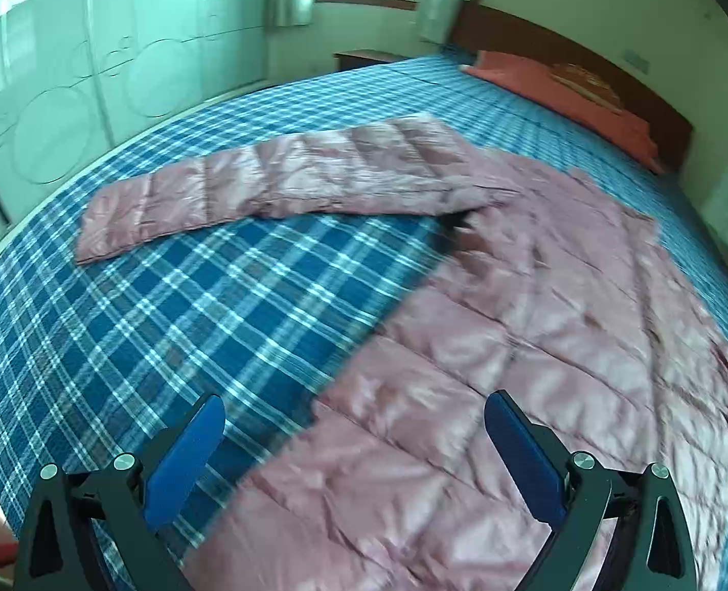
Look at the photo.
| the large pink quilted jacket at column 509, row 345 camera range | 8.2 inches |
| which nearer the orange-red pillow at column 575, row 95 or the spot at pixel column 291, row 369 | the spot at pixel column 291, row 369 |
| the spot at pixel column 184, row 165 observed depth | 11.9 inches |
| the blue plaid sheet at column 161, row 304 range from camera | 8.3 inches |
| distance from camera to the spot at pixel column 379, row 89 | 24.2 inches |
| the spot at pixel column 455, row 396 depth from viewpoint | 7.3 inches |
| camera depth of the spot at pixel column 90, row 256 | 8.2 inches |
